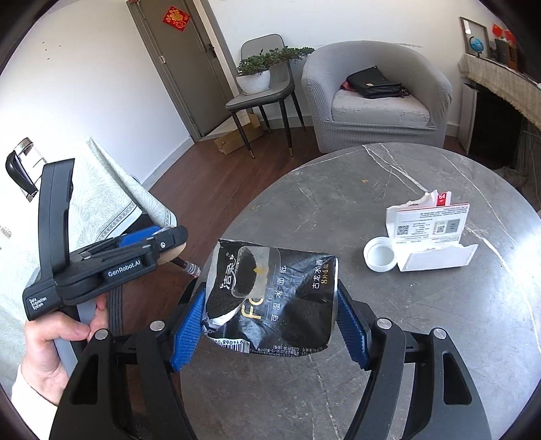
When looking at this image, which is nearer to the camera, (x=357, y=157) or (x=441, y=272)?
(x=441, y=272)

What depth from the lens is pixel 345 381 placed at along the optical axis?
0.359 feet

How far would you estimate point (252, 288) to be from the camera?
10.1 centimetres

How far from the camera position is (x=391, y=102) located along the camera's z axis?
0.720m

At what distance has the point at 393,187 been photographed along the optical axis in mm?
209

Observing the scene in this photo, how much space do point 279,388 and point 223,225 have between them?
0.968 metres

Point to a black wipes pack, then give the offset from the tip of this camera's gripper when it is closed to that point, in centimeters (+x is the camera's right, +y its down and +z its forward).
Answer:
(274, 298), offset (0.1, -0.2, -3.1)

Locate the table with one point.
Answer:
(440, 322)

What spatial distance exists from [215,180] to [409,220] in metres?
1.378

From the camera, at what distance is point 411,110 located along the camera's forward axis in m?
0.649

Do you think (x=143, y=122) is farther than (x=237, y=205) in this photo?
Yes

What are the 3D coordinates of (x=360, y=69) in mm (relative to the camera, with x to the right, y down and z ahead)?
(559, -977, 905)

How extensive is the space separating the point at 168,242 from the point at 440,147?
113.0 cm

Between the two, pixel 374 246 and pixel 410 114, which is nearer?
pixel 374 246

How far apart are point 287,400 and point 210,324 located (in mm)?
90

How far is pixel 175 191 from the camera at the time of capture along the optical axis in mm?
1490

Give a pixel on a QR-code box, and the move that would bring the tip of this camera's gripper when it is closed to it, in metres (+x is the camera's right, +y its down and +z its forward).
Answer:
(429, 234), offset (0.134, -0.032, 0.008)

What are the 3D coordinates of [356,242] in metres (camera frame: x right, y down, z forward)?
(0.080, 0.013, 0.181)

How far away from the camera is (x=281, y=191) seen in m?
0.258

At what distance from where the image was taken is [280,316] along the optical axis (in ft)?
0.308
